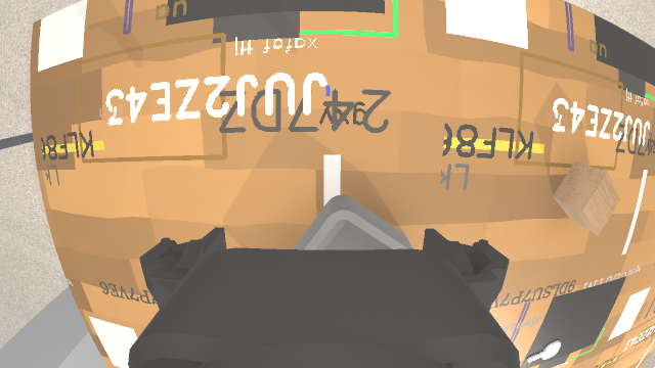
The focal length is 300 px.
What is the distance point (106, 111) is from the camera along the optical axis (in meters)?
0.192

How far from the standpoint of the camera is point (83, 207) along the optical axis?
0.214 meters

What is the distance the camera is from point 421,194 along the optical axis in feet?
0.692

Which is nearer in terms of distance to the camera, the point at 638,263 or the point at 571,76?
the point at 571,76

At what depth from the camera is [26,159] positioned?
100.3 centimetres

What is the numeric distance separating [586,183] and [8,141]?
1525mm

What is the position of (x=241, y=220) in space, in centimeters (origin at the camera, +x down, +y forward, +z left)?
(2.7, 21.6, 6.4)

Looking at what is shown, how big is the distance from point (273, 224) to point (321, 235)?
0.048 metres

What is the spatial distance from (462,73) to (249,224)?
7.49 inches

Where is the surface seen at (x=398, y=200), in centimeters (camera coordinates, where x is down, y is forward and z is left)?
(1.2, 21.2, -5.1)

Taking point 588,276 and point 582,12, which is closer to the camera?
point 582,12

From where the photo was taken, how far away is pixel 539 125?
196 millimetres

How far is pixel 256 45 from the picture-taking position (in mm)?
183

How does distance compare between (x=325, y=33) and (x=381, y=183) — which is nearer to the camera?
(x=325, y=33)

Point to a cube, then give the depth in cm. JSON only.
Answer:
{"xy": [587, 196], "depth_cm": 17.3}

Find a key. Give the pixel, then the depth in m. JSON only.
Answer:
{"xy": [547, 352], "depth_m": 0.264}

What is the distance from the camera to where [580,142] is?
0.199 m

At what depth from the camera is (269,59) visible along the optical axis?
0.609 ft

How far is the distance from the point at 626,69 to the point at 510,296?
26.6 centimetres
